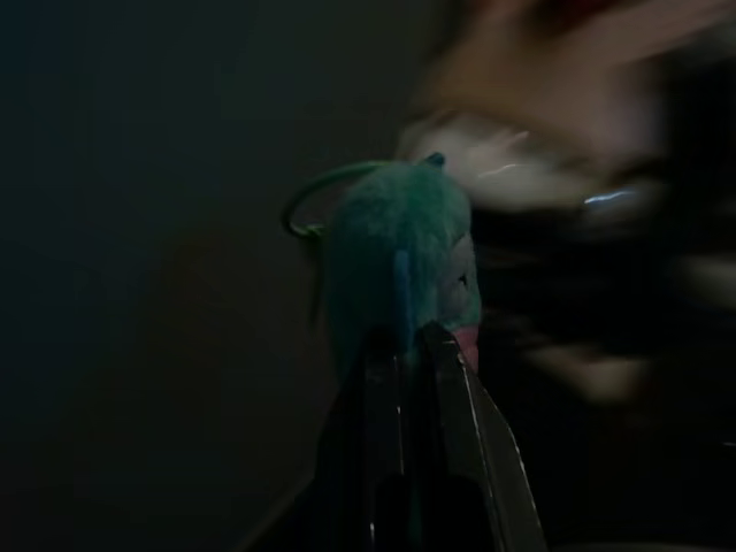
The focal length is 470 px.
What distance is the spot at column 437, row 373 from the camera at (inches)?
About 3.3 in
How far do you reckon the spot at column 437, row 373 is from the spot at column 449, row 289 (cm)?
About 3.4 cm
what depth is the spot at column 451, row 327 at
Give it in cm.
About 11.6 cm
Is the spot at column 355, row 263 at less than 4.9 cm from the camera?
No
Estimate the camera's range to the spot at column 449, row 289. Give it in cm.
About 11.4 cm
